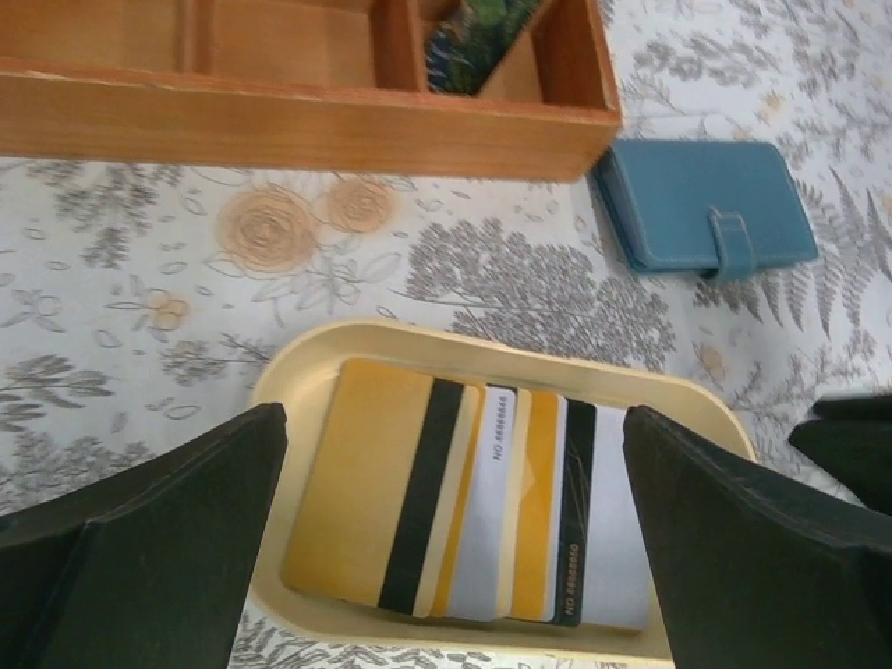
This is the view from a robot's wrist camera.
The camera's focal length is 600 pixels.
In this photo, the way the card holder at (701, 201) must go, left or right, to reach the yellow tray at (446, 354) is left.
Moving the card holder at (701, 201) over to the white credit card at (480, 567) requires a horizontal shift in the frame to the left.
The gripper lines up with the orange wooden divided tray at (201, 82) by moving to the left.
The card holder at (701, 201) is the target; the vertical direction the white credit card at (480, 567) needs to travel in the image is up.
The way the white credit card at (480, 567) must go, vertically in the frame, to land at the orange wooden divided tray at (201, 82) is up.
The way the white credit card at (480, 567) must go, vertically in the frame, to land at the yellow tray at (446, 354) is up.
